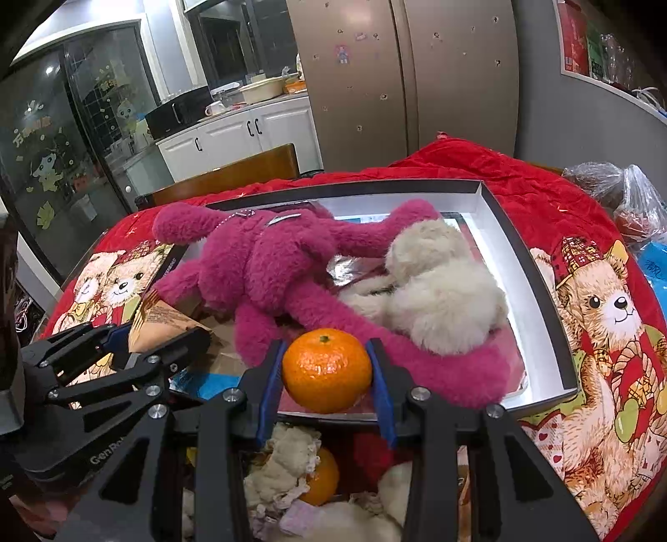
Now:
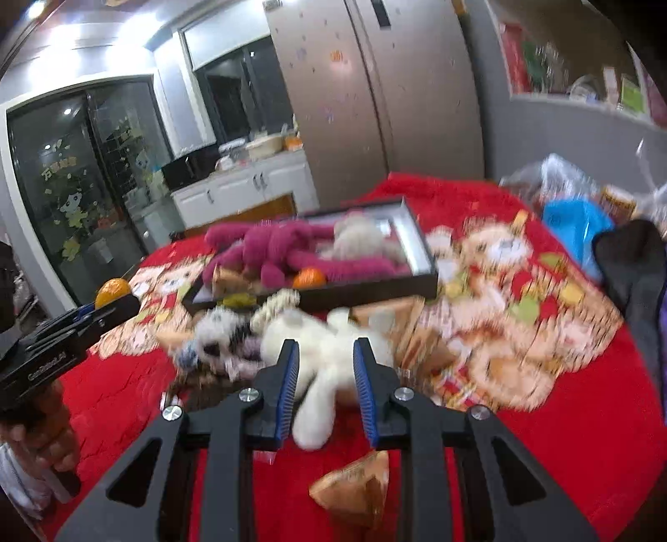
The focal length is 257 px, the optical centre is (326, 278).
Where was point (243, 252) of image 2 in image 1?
[199, 284]
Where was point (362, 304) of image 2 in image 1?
hidden
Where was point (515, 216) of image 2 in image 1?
[610, 246]
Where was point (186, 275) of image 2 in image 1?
[138, 277]
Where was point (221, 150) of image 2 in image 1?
[213, 94]
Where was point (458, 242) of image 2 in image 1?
[563, 287]
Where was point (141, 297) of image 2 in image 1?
[87, 304]
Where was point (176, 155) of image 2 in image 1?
[163, 101]
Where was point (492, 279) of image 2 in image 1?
[603, 366]
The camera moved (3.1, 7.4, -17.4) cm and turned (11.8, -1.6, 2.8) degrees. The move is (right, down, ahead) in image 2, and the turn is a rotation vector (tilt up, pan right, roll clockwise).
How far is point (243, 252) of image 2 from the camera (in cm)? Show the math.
In image 1: (199, 284)
Lens distortion: too large to triangulate
Depth by eye ≈ 33.3 cm
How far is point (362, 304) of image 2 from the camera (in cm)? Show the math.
In image 1: hidden, so can't triangulate
Depth by eye ≈ 26.3 cm
